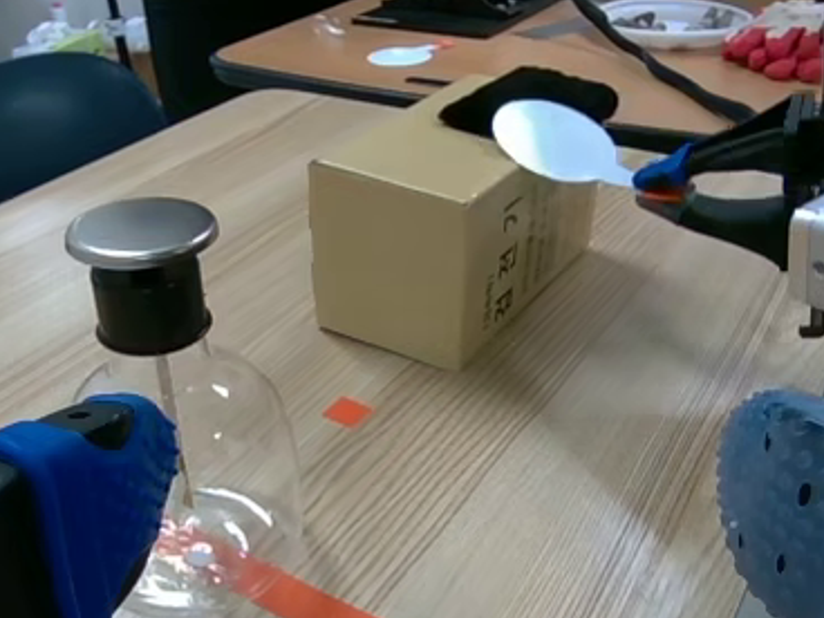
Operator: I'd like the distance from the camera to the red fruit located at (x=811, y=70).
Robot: approximately 34.1 inches
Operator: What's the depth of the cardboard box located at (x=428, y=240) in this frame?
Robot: approximately 17.5 inches
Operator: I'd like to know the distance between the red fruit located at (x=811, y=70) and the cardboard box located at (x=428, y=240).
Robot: approximately 24.9 inches
